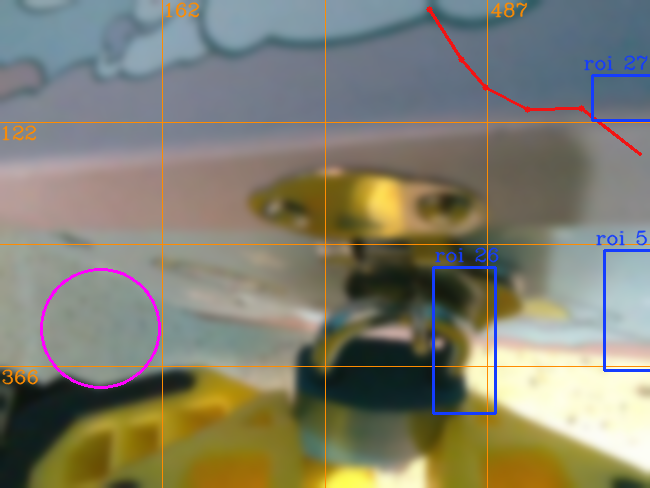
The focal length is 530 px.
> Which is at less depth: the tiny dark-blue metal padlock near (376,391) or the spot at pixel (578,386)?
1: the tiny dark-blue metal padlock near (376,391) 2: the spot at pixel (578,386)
1: the tiny dark-blue metal padlock near (376,391)
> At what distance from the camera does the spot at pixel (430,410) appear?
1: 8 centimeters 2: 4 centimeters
1: 8 centimeters
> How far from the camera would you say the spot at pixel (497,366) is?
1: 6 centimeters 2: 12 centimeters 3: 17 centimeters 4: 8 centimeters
3: 17 centimeters
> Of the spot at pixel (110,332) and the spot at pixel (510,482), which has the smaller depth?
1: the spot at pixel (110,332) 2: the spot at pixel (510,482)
2: the spot at pixel (510,482)
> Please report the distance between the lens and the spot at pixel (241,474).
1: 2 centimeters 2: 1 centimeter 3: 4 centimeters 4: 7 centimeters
4: 7 centimeters
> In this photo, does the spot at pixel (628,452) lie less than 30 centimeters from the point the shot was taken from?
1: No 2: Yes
2: Yes
